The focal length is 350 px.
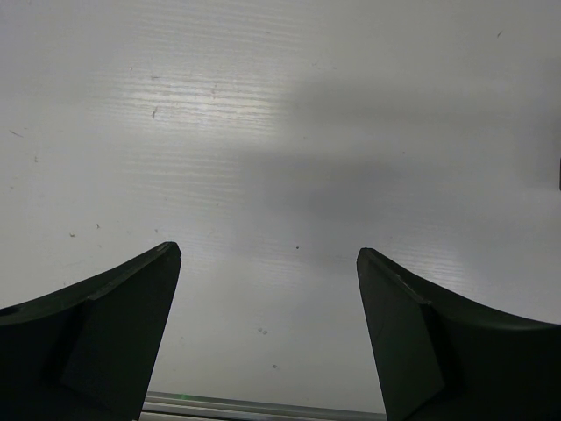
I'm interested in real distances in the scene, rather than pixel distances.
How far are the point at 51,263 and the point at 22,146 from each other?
0.339 feet

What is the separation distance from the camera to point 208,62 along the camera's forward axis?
0.845 ft

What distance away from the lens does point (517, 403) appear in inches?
2.11

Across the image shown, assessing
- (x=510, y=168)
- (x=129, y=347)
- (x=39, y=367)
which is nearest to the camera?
(x=39, y=367)

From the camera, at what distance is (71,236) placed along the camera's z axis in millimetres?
299

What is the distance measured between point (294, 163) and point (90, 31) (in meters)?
0.181

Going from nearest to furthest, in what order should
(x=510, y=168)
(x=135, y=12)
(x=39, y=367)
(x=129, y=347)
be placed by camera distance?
(x=39, y=367) → (x=129, y=347) → (x=135, y=12) → (x=510, y=168)

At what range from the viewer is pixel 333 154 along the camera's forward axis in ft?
0.894

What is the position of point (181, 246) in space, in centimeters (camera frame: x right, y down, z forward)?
(-8.5, 2.8, 29.8)

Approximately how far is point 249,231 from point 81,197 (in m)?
0.145

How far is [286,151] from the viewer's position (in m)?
0.273

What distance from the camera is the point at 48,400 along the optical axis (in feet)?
0.232

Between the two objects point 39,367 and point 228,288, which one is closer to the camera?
point 39,367

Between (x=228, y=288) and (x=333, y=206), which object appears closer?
(x=333, y=206)

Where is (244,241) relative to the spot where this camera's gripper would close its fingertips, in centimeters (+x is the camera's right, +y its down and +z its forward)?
(-2.4, 0.7, 14.5)

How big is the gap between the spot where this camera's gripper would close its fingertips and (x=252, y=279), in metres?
0.161

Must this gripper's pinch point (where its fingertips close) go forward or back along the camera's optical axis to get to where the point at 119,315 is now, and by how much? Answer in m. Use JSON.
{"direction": "back", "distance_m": 0.054}

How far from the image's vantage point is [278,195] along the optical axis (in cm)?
28.3

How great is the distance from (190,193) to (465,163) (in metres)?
0.223

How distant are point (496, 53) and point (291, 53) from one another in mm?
150

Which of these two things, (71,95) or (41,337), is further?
(71,95)

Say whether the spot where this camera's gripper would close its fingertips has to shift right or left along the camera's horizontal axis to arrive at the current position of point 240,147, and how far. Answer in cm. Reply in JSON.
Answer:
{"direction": "left", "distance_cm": 2.6}

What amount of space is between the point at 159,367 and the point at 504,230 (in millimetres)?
336

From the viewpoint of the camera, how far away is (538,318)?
12.01 inches

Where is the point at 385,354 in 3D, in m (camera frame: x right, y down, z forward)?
(0.033, 0.045, 0.108)

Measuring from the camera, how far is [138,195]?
0.287m

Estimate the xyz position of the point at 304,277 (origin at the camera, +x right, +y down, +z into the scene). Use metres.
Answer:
(0.021, 0.056, 0.302)
